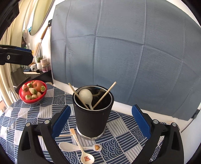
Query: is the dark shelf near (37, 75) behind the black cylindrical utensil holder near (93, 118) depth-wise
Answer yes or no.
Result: yes
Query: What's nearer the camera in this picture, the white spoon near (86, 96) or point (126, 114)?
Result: the white spoon near (86, 96)
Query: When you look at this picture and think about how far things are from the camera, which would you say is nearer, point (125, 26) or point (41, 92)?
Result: point (125, 26)
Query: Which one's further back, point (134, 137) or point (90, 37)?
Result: point (90, 37)
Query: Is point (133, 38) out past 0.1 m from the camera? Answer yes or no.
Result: yes
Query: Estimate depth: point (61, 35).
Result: 0.360 m
